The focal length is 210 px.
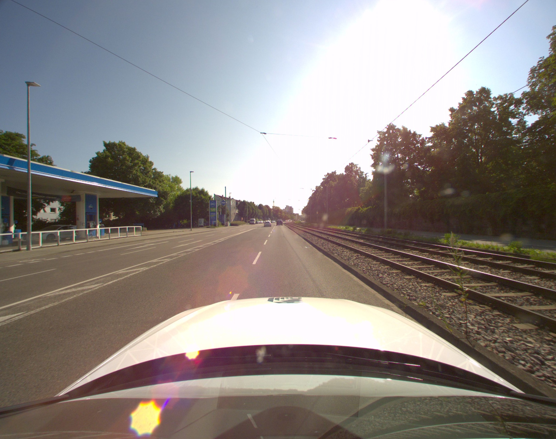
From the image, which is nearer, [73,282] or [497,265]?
[73,282]

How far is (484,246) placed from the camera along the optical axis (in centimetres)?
935

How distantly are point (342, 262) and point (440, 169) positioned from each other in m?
28.9

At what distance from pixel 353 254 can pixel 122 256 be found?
10602 millimetres

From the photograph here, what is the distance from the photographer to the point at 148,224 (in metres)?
55.2

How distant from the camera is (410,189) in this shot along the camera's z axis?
26201 millimetres

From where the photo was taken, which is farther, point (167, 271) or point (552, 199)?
point (552, 199)

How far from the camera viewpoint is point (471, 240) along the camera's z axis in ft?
39.5

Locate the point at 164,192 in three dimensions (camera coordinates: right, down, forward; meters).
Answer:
(-23.20, -5.10, 41.05)

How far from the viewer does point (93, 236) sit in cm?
2152

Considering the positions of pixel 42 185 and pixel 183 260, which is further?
pixel 42 185

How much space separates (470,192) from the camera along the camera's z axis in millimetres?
17887

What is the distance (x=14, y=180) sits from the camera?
15.1 m

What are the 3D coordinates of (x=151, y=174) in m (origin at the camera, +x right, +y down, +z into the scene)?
(-25.06, -8.32, 40.03)

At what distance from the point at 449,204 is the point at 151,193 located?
30931mm

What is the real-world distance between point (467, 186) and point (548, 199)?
7687 mm

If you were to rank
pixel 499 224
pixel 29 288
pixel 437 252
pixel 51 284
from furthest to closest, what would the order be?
pixel 499 224
pixel 437 252
pixel 51 284
pixel 29 288

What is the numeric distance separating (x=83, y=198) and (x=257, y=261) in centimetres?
2283

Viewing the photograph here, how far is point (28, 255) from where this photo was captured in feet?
37.3

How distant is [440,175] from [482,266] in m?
24.4

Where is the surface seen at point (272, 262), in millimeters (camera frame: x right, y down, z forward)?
(-337, 1585, 7503)

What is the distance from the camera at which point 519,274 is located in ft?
18.2

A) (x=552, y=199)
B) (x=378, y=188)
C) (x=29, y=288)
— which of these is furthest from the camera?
(x=378, y=188)
